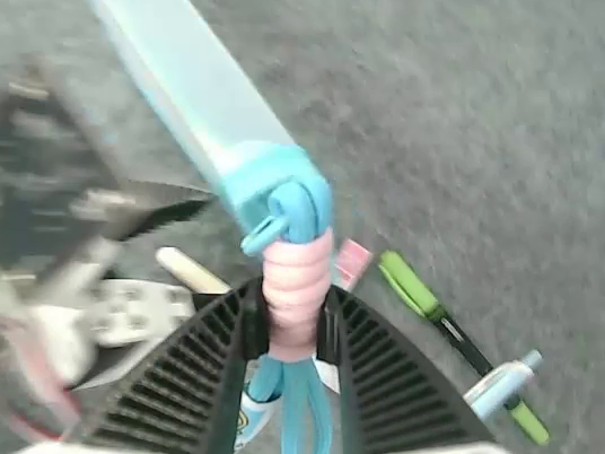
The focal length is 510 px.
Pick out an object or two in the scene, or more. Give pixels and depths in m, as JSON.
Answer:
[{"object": "green pen", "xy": [412, 285], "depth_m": 0.306}, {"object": "pale-blue-and-white pen", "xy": [502, 378], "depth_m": 0.295}]

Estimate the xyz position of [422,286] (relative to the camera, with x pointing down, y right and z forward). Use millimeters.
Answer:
(36, 73, 307)

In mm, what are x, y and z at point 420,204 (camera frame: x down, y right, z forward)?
(-14, 76, 325)

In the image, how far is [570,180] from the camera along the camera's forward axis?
0.334 m

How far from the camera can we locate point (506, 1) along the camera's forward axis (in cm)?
36.4

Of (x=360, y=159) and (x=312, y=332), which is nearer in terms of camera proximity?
(x=312, y=332)

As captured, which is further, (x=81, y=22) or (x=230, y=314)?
(x=81, y=22)

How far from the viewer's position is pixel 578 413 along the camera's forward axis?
0.996ft

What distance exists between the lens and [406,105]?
1.120ft

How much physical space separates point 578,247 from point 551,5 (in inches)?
7.18

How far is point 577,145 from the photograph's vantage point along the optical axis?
34.1cm

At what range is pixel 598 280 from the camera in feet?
1.048

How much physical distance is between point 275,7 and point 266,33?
2.1 cm

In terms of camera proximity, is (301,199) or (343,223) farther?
(343,223)

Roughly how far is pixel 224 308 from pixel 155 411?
3.4 centimetres

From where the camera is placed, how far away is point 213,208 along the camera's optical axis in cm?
31.7

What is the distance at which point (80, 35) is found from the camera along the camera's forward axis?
33.4cm

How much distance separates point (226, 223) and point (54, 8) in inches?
7.13
